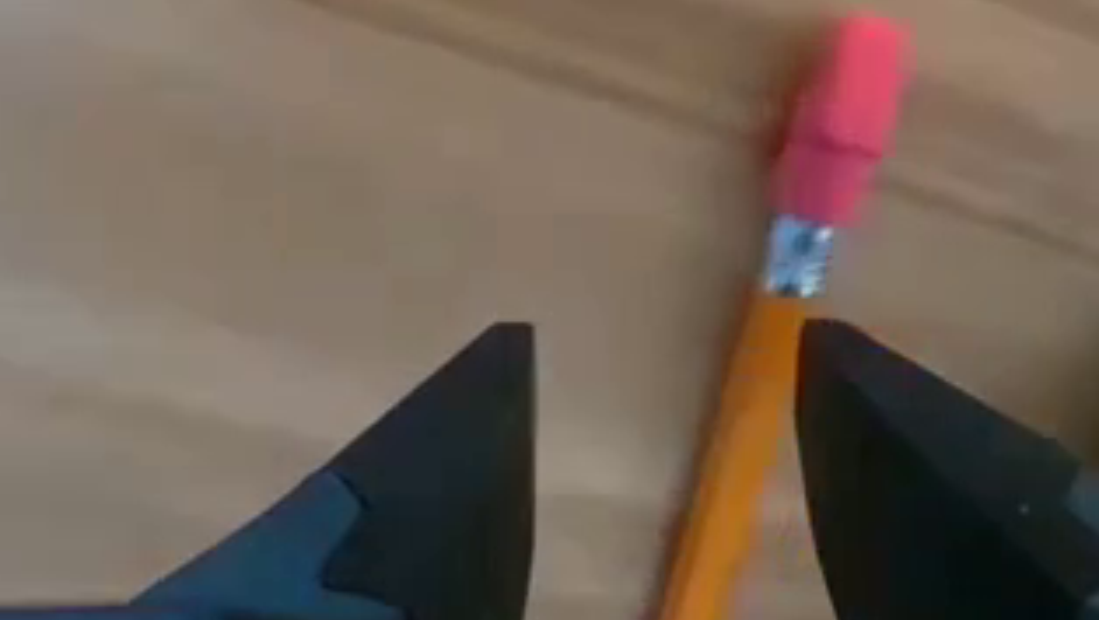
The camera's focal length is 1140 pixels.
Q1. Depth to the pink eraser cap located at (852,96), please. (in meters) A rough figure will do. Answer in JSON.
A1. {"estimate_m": 0.14}

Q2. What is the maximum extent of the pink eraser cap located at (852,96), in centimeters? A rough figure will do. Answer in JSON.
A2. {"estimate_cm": 3}

